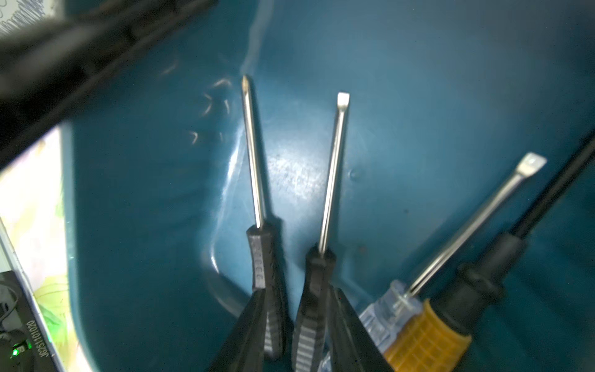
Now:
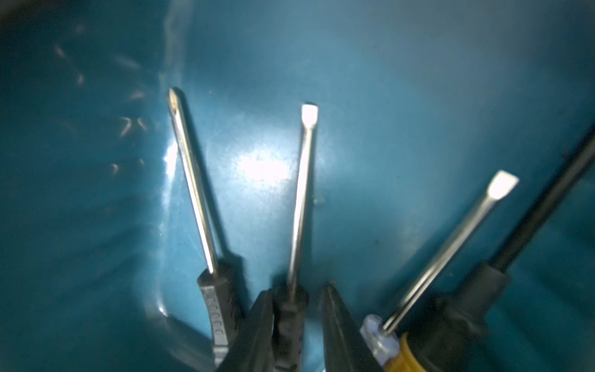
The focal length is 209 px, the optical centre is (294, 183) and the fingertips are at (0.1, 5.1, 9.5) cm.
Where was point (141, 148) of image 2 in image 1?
[218, 124]
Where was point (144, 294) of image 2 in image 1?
[202, 248]
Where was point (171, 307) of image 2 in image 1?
[221, 263]
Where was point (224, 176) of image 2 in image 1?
[277, 151]
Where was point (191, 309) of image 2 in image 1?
[236, 267]
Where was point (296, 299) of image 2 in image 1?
[326, 256]
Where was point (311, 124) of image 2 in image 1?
[344, 106]
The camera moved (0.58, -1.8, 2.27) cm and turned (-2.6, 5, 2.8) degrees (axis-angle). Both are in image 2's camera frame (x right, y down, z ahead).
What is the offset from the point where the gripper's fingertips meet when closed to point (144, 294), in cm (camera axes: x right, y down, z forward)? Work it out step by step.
In image 1: (202, 248)
Lens distortion: small
Without the rotation = (202, 248) rotated by (2.6, -5, -2.8) degrees = (184, 245)
Parallax in y = 245 - 294 = -49 px
Pixels from centre = 245 - 183 = 62 px
Depth = (focal length * move down - pixels from centre * move ahead) / parallax = (209 * (-1.8) - 62 * 2.27) / (-49) = (-376.2 - 140.74) / (-49) = -516.94 / (-49) = 10.5 cm
Right of the camera ~ -7.5 cm
Down from the camera ~ 5.2 cm
Offset = (right, down, depth) - fingertips = (-7.5, 5.2, 10.5) - (0.1, 5.1, 9.5) = (-7.6, 0.1, 1.0) cm
Would closing now pinch that exact spot? no
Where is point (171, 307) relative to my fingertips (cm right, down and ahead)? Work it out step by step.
In image 1: (221, 263)
Lens distortion: small
Without the rotation = (221, 263) rotated by (2.6, -5, -2.8) degrees = (205, 259)
Parallax in y = 259 - 307 = -48 px
Pixels from centre = 259 - 183 = 76 px
Depth = (focal length * move down - pixels from centre * move ahead) / parallax = (209 * (-1.8) - 76 * 2.27) / (-48) = (-376.2 - 172.52) / (-48) = -548.72 / (-48) = 11.4 cm
Right of the camera ~ -6.7 cm
Down from the camera ~ 6.3 cm
Offset = (right, down, depth) - fingertips = (-6.7, 6.3, 11.4) - (0.1, 5.1, 9.5) = (-6.8, 1.2, 1.9) cm
Would closing now pinch that exact spot? no
